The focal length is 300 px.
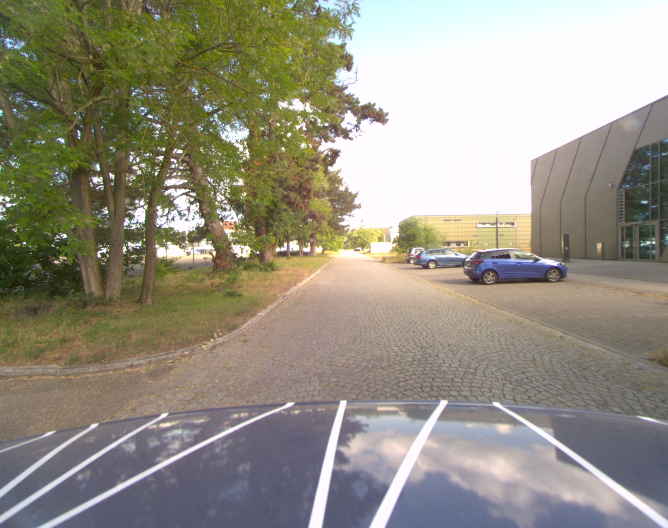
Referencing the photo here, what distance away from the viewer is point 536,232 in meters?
29.2

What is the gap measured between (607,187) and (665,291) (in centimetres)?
1614

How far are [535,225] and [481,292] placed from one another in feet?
79.1

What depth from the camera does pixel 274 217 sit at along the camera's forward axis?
1619cm

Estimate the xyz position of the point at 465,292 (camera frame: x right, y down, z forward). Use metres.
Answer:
(5.00, 1.06, 11.19)

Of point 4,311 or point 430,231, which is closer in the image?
point 4,311

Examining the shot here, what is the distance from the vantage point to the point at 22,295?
8.40 metres

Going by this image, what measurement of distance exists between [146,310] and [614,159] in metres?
28.8

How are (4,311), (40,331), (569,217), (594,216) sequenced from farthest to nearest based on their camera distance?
(569,217)
(594,216)
(4,311)
(40,331)

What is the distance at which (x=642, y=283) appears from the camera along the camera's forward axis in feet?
36.0

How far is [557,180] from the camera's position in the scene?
25.9m

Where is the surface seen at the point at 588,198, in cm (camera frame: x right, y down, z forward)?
(2009, -516, 2257)

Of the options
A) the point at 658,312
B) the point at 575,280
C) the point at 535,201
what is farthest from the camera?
the point at 535,201

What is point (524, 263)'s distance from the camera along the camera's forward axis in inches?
470

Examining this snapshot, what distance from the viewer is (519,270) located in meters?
11.9

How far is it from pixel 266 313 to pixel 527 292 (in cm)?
918

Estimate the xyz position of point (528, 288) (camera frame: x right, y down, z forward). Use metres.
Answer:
(7.68, 0.93, 11.48)

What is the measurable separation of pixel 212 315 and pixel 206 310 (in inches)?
18.9

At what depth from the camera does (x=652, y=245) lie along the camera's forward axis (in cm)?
1786

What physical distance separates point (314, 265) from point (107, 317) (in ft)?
54.8

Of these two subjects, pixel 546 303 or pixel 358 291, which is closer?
pixel 546 303

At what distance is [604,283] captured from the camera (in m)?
11.6

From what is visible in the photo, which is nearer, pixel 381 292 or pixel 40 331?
pixel 40 331
